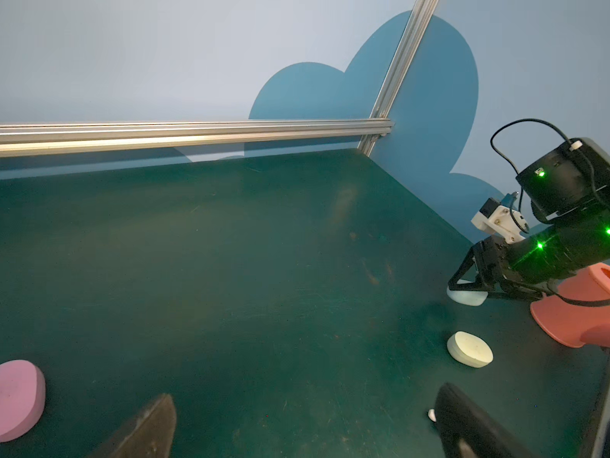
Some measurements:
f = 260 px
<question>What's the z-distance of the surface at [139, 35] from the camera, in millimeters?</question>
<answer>It's roughly 387 mm from the lens.</answer>
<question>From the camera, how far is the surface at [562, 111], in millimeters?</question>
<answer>Somewhere near 485 mm.</answer>
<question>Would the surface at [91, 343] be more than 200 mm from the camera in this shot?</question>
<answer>Yes.</answer>
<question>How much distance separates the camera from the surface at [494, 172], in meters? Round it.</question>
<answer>0.58 m.</answer>
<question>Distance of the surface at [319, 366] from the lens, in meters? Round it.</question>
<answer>Looks like 0.31 m.</answer>
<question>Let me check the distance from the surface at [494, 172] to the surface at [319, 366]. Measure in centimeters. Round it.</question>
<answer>Close to 55 cm.</answer>
